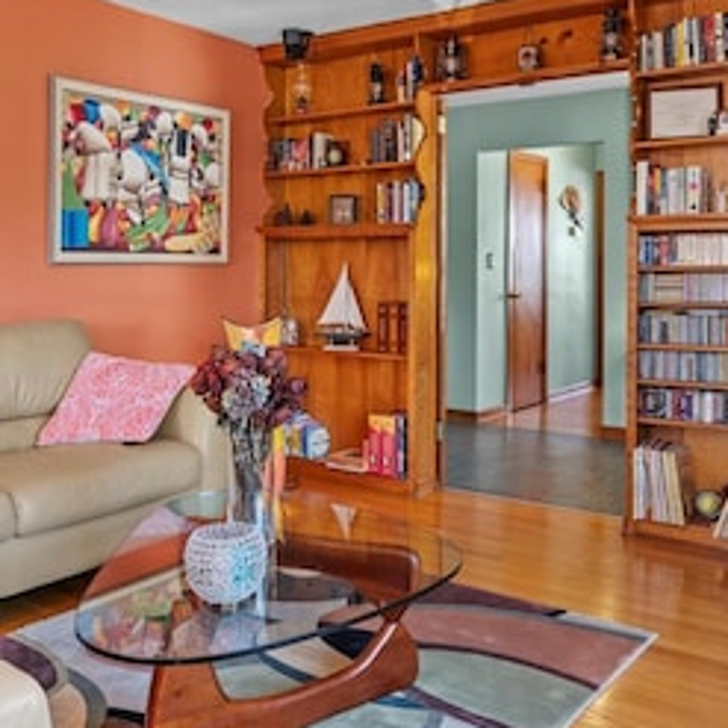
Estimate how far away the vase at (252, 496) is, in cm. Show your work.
Edges: (266, 430), (270, 550)
True span ≈ 30.4 cm
Apparent span = √((270 − 266)² + (550 − 430)²) = 120 px
Focal length ≈ 900 px
Distance = focal length × true span ÷ apparent span = 900 × 30.4 ÷ 120 = 228.0 cm
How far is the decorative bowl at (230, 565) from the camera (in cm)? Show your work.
Edges: (224, 521), (225, 609)
True span ≈ 20.5 cm
Apparent span = √((225 − 224)² + (609 − 521)²) = 88 px
Distance = focal length × true span ÷ apparent span = 900 × 20.5 ÷ 88 = 209.7 cm
